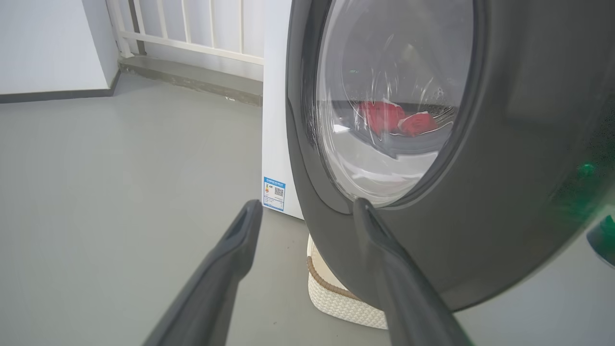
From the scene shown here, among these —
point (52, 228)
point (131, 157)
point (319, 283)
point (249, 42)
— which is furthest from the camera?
point (249, 42)

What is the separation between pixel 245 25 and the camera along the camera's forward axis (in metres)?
1.129

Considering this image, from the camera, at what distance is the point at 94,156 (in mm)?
853

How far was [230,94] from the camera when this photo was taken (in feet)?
4.219

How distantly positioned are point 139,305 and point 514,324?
84.4 centimetres

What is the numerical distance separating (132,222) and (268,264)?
0.403 m

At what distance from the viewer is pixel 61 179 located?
73.8cm

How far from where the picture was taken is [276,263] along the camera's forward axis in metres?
0.593

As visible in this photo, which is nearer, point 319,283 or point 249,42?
point 319,283

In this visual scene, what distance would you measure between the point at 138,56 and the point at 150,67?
201mm

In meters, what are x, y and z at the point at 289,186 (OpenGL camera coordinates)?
(-0.048, -0.048, -0.636)

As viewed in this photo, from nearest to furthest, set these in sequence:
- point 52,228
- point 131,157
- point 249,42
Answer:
point 52,228 → point 131,157 → point 249,42

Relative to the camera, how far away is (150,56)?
145.3 cm

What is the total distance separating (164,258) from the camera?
56.2 cm

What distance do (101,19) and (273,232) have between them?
1.562 m

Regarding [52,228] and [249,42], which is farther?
[249,42]

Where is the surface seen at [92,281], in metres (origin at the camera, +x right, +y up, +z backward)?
(-0.478, -0.251, -0.495)

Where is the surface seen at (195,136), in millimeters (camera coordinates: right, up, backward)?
(-491, 142, -1020)

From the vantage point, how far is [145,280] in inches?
20.24

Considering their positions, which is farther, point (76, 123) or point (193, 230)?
point (76, 123)

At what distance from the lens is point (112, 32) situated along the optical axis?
1.325 m

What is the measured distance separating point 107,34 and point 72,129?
2.198ft
